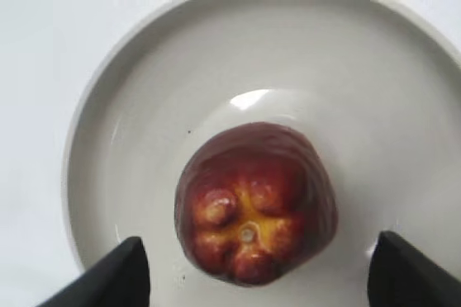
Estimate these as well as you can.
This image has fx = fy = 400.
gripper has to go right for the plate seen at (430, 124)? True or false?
True

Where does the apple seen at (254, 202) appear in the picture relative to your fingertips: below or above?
Above

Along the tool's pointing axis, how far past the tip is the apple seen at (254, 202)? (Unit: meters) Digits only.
0.032

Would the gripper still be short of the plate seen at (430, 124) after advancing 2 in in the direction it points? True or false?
True

